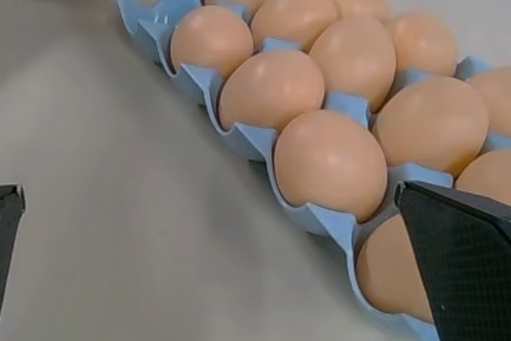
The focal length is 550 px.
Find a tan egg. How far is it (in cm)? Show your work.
Pixel: (432, 126)
Opposite edges: (379, 115), (487, 132)
Span in pixels = sqrt((487 - 379)^2 + (132 - 115)^2) = 109 px
Physical span ≈ 4.4 cm
Depth = focal length * physical span / span in pixels = 550 * 4.4 / 109 = 22.2 cm
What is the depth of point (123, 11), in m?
0.294
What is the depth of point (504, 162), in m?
0.216
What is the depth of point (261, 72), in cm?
24.5
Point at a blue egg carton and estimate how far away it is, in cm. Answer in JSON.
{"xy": [153, 25], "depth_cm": 29.3}
